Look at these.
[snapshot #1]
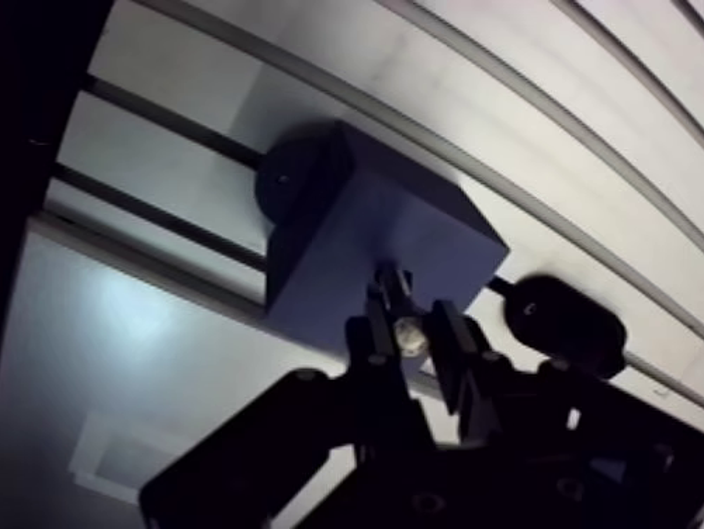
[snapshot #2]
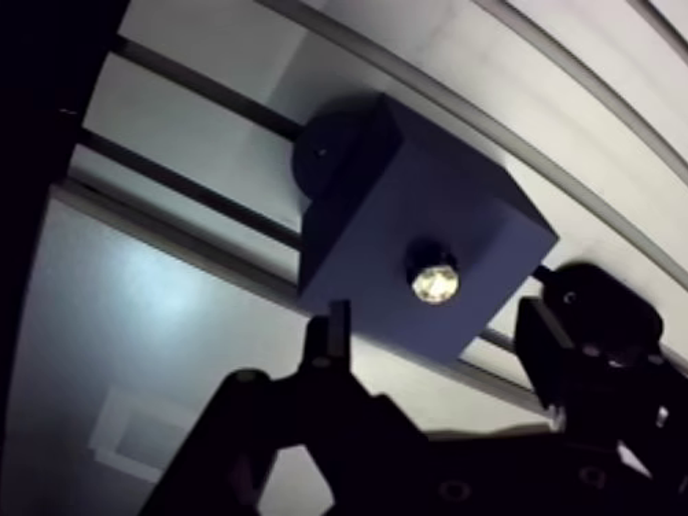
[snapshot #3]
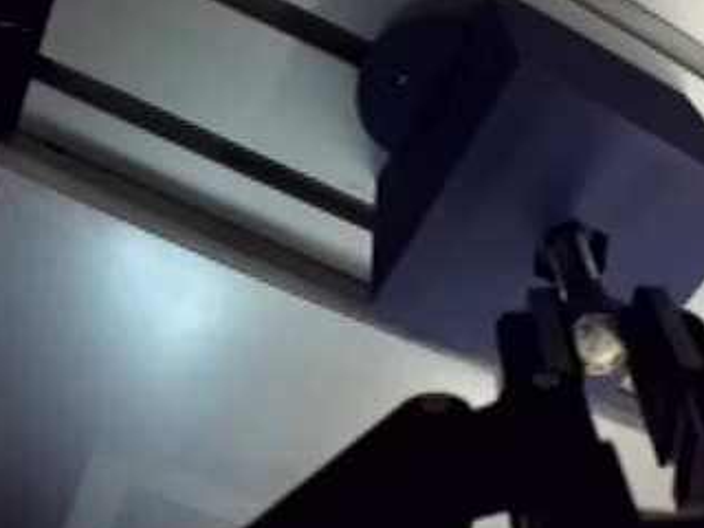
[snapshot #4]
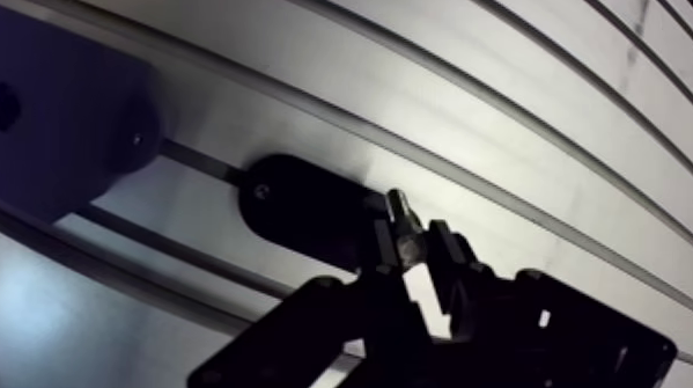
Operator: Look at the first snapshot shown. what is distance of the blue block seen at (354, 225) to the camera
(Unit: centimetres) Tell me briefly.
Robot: Depth: 20.1cm.
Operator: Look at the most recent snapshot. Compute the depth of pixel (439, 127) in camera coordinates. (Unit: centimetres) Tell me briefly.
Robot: Depth: 24.2cm.
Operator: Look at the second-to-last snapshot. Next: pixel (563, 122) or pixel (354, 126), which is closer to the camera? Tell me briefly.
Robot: Pixel (563, 122) sits closer.
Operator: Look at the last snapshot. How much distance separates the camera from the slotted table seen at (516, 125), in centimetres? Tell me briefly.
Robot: It's about 25.1cm away.
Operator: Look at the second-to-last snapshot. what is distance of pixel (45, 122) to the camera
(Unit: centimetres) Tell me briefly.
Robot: About 26.9cm.
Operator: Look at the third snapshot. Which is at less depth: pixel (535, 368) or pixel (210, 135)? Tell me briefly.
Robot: I'd say pixel (535, 368).
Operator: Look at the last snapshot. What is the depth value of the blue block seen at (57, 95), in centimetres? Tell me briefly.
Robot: The camera is 14.0cm from the blue block seen at (57, 95).
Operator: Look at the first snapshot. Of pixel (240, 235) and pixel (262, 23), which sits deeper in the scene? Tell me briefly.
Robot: The more distant is pixel (240, 235).
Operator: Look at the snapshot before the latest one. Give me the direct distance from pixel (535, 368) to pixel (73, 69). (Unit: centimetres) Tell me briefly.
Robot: They're about 19.0cm apart.
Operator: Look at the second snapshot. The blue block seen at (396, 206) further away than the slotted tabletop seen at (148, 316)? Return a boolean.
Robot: false
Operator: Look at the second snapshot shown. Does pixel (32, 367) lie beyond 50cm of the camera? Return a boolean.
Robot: false
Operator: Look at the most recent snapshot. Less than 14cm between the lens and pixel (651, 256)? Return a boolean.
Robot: false
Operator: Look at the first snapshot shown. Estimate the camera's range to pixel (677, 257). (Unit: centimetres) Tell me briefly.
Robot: About 31.7cm.
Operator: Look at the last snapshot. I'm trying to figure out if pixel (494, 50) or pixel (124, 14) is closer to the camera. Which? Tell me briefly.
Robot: Should be pixel (124, 14).
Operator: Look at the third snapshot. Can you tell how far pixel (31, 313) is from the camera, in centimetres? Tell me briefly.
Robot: 29.5cm.
